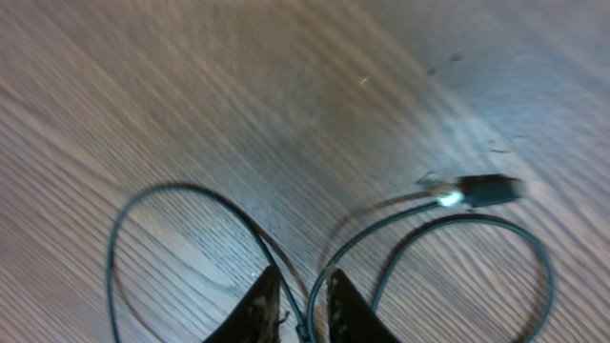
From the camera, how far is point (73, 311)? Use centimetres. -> 21.8
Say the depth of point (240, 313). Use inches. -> 2.5
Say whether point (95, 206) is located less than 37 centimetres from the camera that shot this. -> yes
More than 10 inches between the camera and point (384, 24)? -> no
